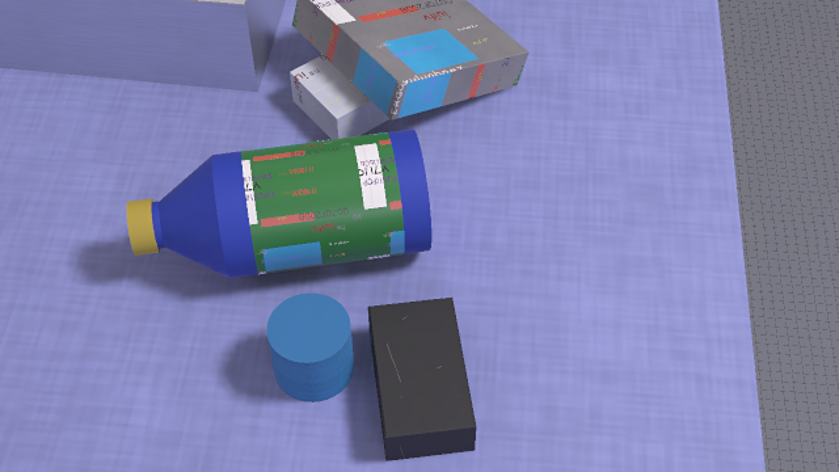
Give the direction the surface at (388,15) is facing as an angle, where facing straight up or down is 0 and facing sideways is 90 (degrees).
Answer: 18°
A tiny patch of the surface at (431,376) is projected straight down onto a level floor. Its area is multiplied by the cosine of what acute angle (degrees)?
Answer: 0°
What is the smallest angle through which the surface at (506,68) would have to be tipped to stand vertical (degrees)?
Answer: 0°
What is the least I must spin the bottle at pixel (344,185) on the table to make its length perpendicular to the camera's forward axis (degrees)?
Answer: 10°
